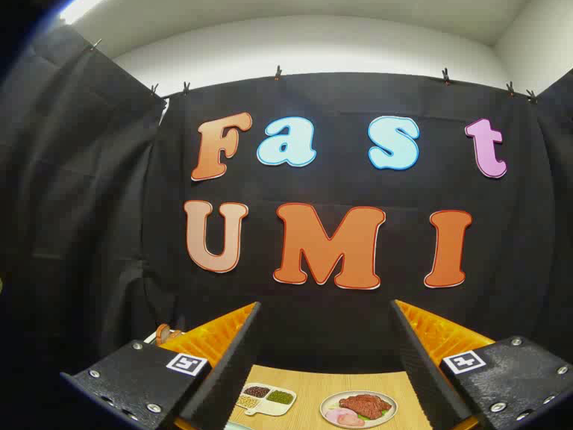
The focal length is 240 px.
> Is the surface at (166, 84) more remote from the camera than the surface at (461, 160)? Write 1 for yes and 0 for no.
1
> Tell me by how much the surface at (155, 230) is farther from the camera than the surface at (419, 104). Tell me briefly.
The gap is 0.292 meters.
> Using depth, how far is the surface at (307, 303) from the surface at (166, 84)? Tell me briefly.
I'd say 1.439 meters.
